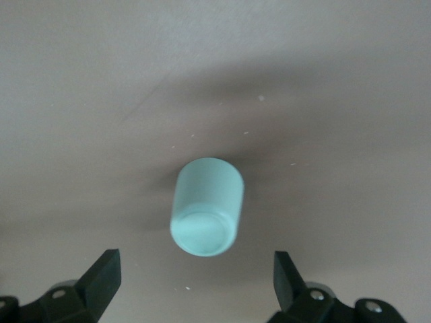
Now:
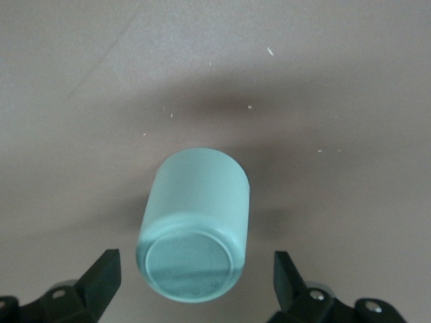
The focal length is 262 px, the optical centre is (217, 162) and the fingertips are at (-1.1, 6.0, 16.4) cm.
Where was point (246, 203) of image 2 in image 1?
[242, 199]
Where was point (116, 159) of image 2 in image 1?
[151, 162]
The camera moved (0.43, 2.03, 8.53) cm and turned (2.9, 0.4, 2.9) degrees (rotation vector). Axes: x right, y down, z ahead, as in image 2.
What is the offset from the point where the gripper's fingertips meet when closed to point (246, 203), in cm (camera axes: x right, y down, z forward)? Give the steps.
Same point in image 1: (242, 199)
Lens distortion: small
Corrected for the turn = (242, 199) rotated by (-2.9, -0.4, -2.9) degrees = (243, 211)
Parallax in y = 211 - 203 = 8 px, too small to triangulate
Estimated depth: about 17.3 cm
Right of the camera = (x - centre x) * depth / focal length = (246 - 217) * 17.3 / 262 = 1.9 cm
Down from the camera = (y - centre y) * depth / focal length = (203 - 162) * 17.3 / 262 = 2.7 cm
Offset = (right, down, depth) - fingertips = (1.9, 2.7, 17.3) - (-1.1, 6.0, 16.4) = (3.0, -3.3, 0.9) cm
Between the fingers? no
